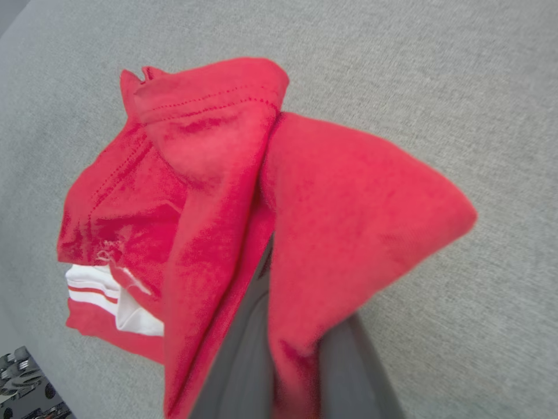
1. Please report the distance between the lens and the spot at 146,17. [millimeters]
273
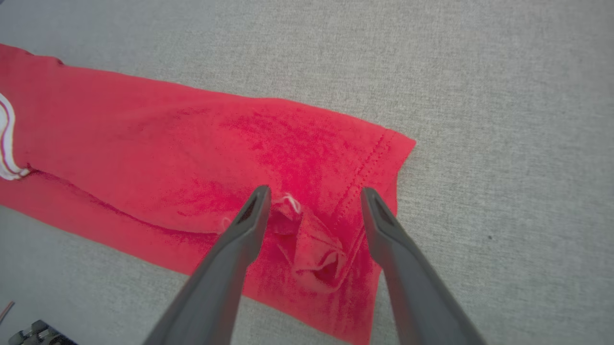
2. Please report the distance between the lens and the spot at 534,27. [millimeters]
149
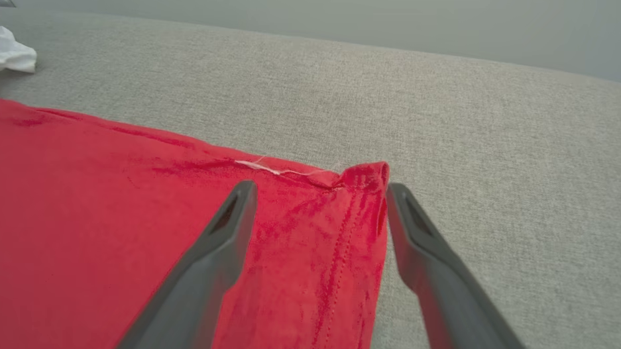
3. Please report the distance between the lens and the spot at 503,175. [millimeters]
199
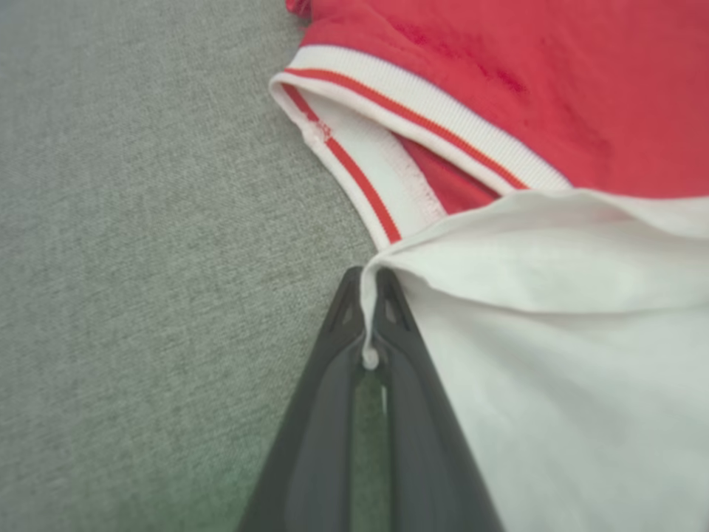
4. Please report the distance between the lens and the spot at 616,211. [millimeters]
93
